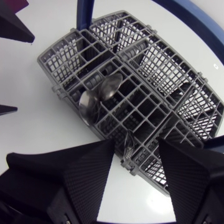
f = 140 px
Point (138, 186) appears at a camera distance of 9.0 inches.
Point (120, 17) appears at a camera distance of 6.8 inches.
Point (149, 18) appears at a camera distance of 13.4 inches.
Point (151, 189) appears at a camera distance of 9.0 inches.
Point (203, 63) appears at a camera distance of 12.6 inches.
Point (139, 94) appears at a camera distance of 5.8 inches.
